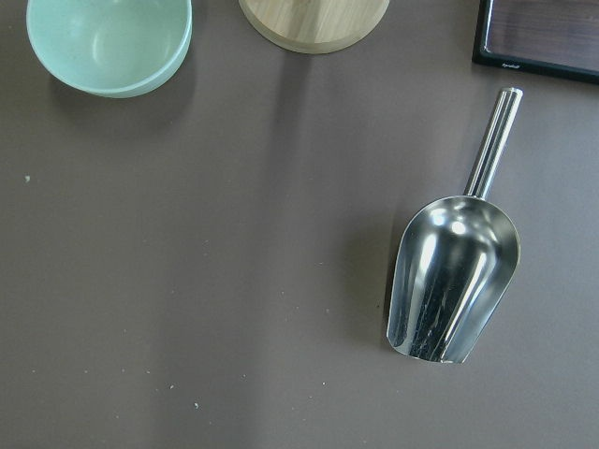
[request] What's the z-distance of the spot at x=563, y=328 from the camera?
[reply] Maybe 38.8 cm.
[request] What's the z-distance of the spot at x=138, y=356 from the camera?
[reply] Somewhere near 38.3 cm.
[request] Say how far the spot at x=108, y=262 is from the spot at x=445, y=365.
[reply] roughly 31.6 cm
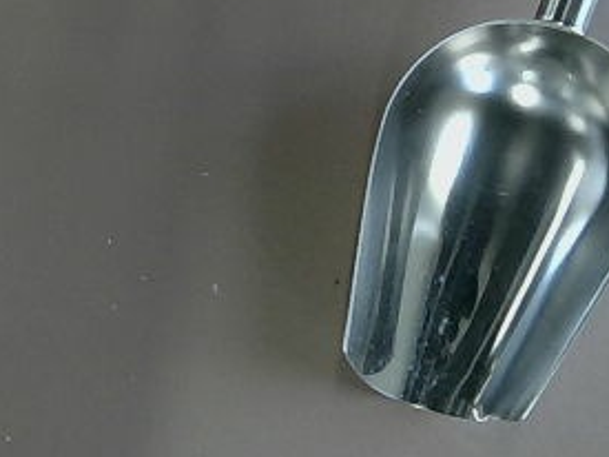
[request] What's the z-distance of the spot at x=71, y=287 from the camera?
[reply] Maybe 38.9 cm.
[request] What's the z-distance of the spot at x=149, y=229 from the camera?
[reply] Somewhere near 38.9 cm.
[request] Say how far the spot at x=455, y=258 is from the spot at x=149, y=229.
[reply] roughly 11.4 cm
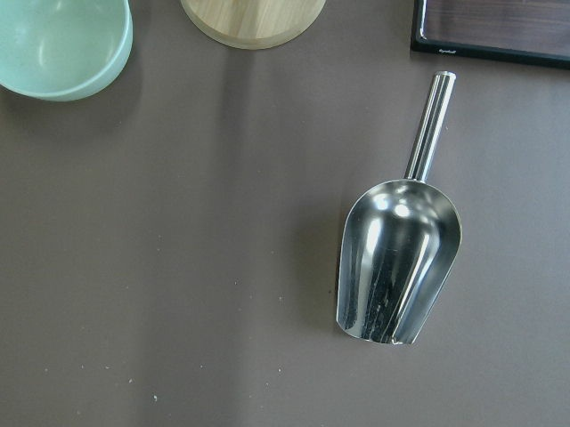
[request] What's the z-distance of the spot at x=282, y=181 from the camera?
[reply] Maybe 38.8 cm.
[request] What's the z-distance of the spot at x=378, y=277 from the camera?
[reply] Somewhere near 36.0 cm.
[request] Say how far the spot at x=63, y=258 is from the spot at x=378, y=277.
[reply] roughly 28.8 cm
